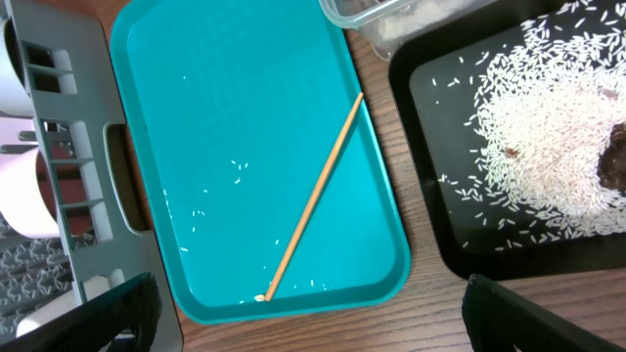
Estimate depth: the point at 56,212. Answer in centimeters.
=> 34.6 cm.
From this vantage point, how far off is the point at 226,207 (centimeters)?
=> 36.9 cm.
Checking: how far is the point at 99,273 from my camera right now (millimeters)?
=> 360 mm.
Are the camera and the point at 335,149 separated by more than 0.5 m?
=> No.
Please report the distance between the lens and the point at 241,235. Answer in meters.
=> 0.364 m.
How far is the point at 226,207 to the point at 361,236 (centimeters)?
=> 16.2 cm.
